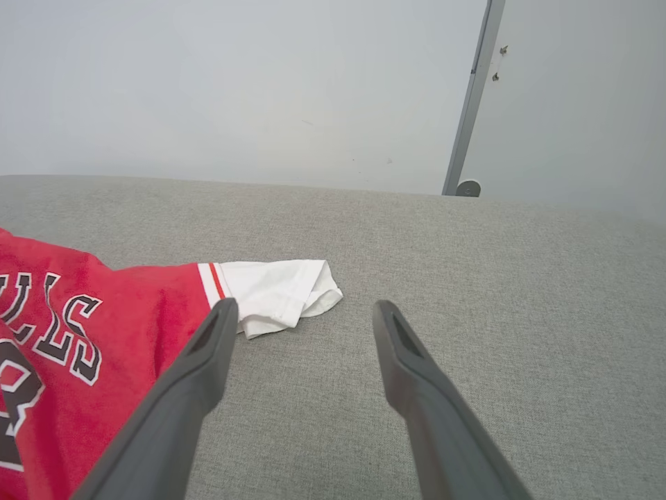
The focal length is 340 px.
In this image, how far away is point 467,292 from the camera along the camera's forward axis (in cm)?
28.6

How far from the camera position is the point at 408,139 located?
0.592 meters

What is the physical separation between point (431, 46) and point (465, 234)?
311 millimetres

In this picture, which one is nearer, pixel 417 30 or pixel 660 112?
pixel 417 30

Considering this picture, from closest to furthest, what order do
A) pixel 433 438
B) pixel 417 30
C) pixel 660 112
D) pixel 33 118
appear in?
pixel 433 438 < pixel 417 30 < pixel 660 112 < pixel 33 118

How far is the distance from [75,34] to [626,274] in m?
0.824

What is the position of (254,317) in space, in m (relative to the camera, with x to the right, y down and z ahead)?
(-0.057, 0.049, 0.241)

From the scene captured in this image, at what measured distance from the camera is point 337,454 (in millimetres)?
188

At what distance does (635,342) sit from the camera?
0.255m

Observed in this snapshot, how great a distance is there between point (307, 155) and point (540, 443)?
1.788 feet

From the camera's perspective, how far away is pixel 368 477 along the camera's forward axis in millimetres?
179

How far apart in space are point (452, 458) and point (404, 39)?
56.3cm

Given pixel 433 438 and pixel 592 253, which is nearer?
pixel 433 438

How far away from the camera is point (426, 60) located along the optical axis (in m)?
0.521

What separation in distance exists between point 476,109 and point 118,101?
0.635 metres

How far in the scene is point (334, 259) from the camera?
0.314m

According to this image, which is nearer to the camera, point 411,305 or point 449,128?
point 411,305

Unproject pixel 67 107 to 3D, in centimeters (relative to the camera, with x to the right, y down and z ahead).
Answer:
(-51.6, -27.9, 63.2)

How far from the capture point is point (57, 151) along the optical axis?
0.695m

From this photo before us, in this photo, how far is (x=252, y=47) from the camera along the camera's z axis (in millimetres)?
536

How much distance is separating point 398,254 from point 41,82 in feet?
2.441

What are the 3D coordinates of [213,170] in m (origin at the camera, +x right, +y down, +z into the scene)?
(-0.238, -0.158, 0.674)

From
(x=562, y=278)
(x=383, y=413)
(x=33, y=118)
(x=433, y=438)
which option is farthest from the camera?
(x=33, y=118)
